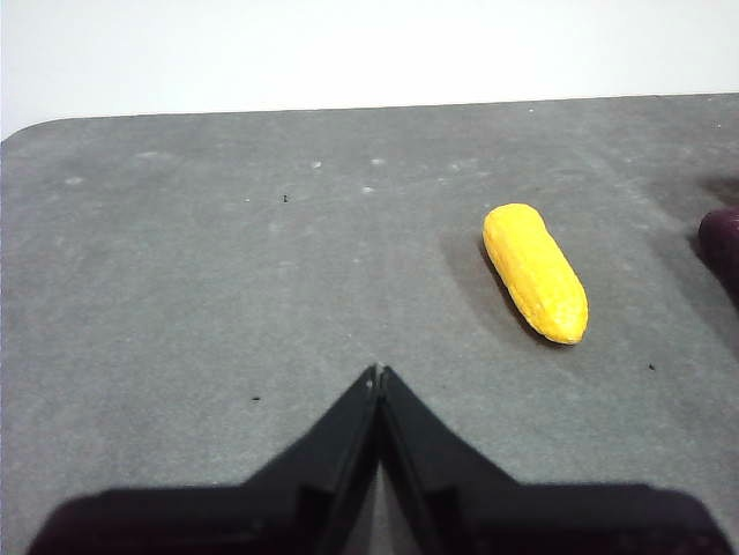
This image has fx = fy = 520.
How far is the yellow corn cob displaced sideways from the gripper fingers, in centimeters? Reply in plain English.

9.5 centimeters right or so.

So is the eggplant left of the fingers, or right of them? Reply in plain English.

Looks like right.

How far forward must the end effector still travel before its fingertips draw level with the yellow corn cob, in centimeters? Reply in plain English.

Estimated 17.9 centimeters.

Can you tell how far the eggplant is from the camera, in centimeters? Reply in plain English.

Somewhere near 36.7 centimeters.

